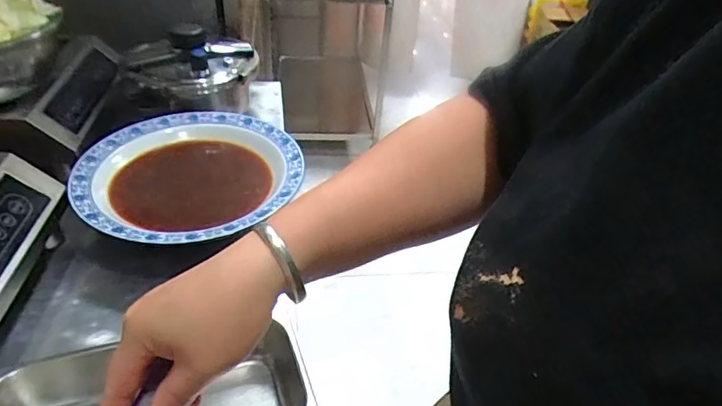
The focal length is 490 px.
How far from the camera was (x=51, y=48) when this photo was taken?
836 mm

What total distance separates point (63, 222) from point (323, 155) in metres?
1.700

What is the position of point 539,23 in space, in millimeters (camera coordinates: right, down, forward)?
(961, -969, 2653)

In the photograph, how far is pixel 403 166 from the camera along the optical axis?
33.1 cm

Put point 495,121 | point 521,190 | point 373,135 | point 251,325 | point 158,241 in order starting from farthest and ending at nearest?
point 373,135
point 158,241
point 495,121
point 251,325
point 521,190

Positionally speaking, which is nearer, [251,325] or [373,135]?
[251,325]

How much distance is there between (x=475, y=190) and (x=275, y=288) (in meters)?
0.157

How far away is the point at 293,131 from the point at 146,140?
142.1 centimetres

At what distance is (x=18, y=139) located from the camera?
816 mm

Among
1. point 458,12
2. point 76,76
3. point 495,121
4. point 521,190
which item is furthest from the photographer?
point 458,12

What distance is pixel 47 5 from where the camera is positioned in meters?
0.845

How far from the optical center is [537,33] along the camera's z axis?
2.644 meters

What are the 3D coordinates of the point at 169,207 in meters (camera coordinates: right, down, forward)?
(-0.307, 0.007, 0.788)

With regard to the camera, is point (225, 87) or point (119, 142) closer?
point (119, 142)

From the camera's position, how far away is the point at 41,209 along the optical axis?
0.700 m

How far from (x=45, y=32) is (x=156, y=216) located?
0.355 meters

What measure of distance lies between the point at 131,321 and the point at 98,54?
93.3cm

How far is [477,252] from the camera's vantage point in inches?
10.07

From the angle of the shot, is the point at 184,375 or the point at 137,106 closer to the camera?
the point at 184,375

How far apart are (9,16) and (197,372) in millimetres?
742

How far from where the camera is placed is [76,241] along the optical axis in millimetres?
754

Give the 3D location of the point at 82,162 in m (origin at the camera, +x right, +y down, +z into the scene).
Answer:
(-0.447, -0.066, 0.791)

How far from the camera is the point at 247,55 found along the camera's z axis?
1068 millimetres
